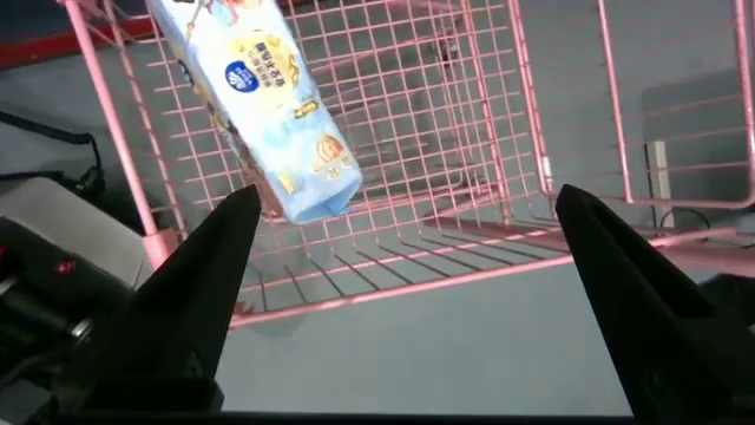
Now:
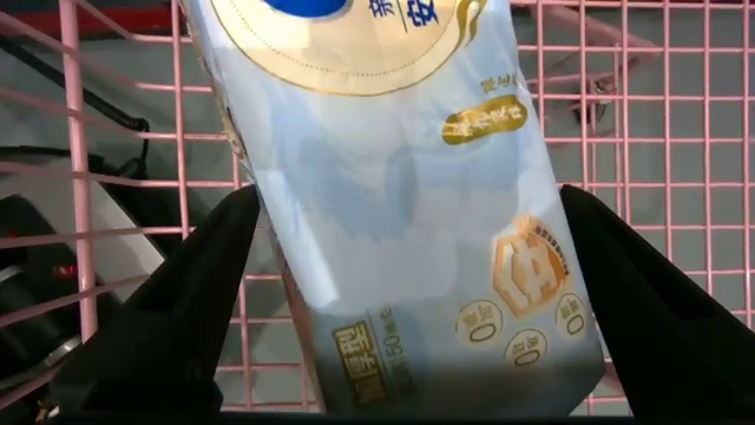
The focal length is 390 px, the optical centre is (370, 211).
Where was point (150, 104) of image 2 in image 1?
[84, 120]
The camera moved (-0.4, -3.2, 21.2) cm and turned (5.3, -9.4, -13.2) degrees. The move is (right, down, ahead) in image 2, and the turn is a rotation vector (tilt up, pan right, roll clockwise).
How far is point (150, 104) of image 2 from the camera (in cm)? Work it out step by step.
In image 1: (84, 120)
Lens distortion: small
Corrected for the turn = (84, 120) rotated by (-5.3, 9.4, 13.2) degrees = (197, 115)
Disparity in x = 197 - 150 = 47 px
Pixels from centre = 197 - 370 = -173 px
Depth = (focal length × move right - pixels from centre × move ahead) / disparity = (390 × (-0.4) - (-173) × 21.2) / 47 = (-156 - (-3667.6)) / 47 = 3511.6 / 47 = 74.7 cm
